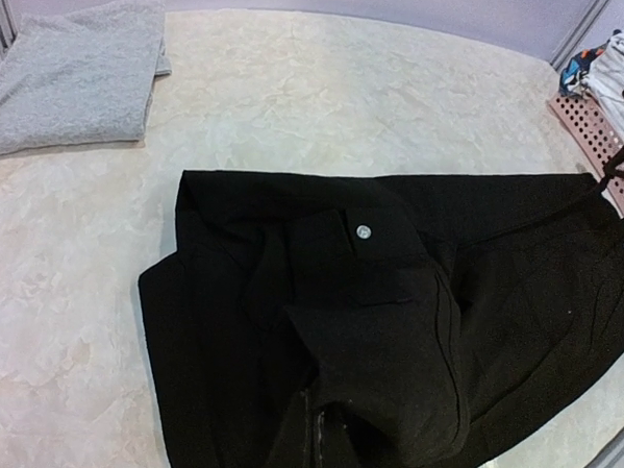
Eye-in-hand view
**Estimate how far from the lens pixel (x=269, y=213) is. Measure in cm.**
27.8 cm

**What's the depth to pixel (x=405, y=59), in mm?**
478 mm

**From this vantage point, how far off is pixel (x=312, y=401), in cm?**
8.5 cm

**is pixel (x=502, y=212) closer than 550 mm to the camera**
yes

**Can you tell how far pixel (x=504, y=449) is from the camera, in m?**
0.236 m

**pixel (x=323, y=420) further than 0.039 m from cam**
yes

